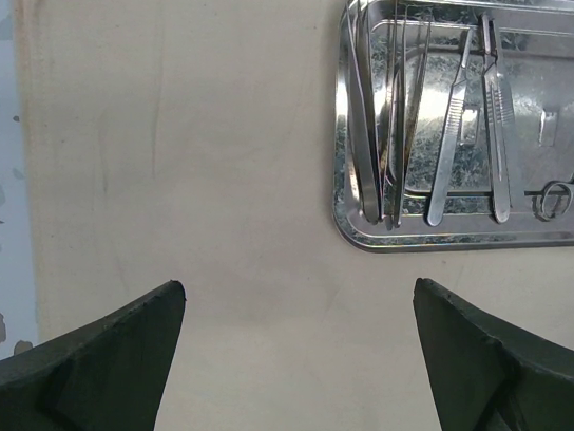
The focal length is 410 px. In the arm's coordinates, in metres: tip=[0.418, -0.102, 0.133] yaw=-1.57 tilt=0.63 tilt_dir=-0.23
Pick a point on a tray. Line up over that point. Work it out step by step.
Tray: pixel (555, 34)
Where the gripper would land: (275, 213)
Offset right in the picture ≈ 0.184 m
Offset up in the picture ≈ 0.114 m
Picture right, in the arm's axes = (cos(yaw), sin(yaw)) = (cos(-1.57), sin(-1.57)) = (0.001, -1.000)
Picture up, in the arm's axes = (-sin(yaw), cos(yaw)) = (1.000, 0.001)
Move = offset right × picture right + offset up × picture up = 0.184 × (0.001, -1.000) + 0.114 × (1.000, 0.001) = (0.114, -0.184) m
New position = tip + move = (0.418, -0.102) + (0.114, -0.184) = (0.532, -0.286) m
Length of the move = √(0.114² + (-0.184)²) = 0.216 m
Already lined up (within 0.02 m)? 0.216 ≥ 0.02, so no
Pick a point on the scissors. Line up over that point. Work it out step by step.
Scissors: pixel (558, 189)
Where the gripper would land: (275, 213)
Offset right in the picture ≈ 0.202 m
Offset up in the picture ≈ 0.011 m
Picture right, in the arm's axes = (cos(yaw), sin(yaw)) = (cos(-1.57), sin(-1.57)) = (0.001, -1.000)
Picture up, in the arm's axes = (-sin(yaw), cos(yaw)) = (1.000, 0.001)
Move = offset right × picture right + offset up × picture up = 0.202 × (0.001, -1.000) + 0.011 × (1.000, 0.001) = (0.011, -0.202) m
New position = tip + move = (0.418, -0.102) + (0.011, -0.202) = (0.429, -0.304) m
Length of the move = √(0.011² + (-0.202)²) = 0.202 m
Already lined up (within 0.02 m)? 0.202 ≥ 0.02, so no
